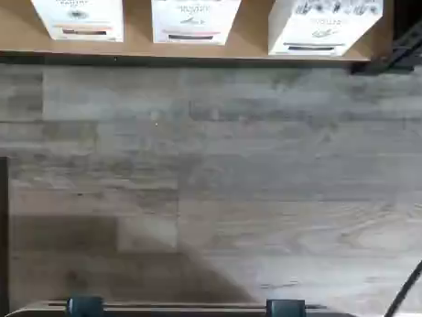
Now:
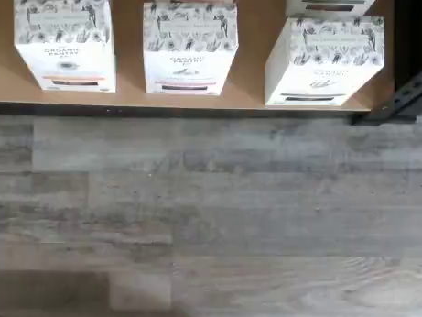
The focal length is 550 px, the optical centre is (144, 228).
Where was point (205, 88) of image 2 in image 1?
[210, 37]
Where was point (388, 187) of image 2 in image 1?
[385, 135]
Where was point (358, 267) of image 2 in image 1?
[354, 212]
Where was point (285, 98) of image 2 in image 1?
[287, 47]
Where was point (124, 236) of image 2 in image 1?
[131, 183]
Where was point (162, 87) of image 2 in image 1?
[169, 36]
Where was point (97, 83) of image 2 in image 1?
[105, 33]
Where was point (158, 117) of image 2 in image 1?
[165, 67]
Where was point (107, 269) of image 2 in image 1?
[116, 214]
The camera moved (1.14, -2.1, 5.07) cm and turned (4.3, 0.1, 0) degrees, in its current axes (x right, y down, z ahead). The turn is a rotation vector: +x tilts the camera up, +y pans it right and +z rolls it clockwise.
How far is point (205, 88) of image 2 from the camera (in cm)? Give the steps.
Match in image 1: (210, 37)
Lens distortion: small
Without the rotation = (210, 37) rotated by (-4.3, -0.1, 0) degrees = (208, 82)
Disparity in y = 82 - 88 = -6 px, too small to triangulate
Depth by eye ≈ 85.7 cm
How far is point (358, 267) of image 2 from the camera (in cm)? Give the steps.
Match in image 1: (354, 212)
Lens distortion: small
Without the rotation = (354, 212) rotated by (-4.3, -0.1, 0) degrees = (353, 253)
Disparity in y = 253 - 267 = -14 px
Pixels from centre = 253 - 228 = 25 px
Depth = (focal length × move down - pixels from centre × move ahead) / disparity = (550 × (-2.1) - 25 × 5.07) / (-14) = (-1155 - 126.75) / (-14) = -1281.75 / (-14) = 91.6 cm
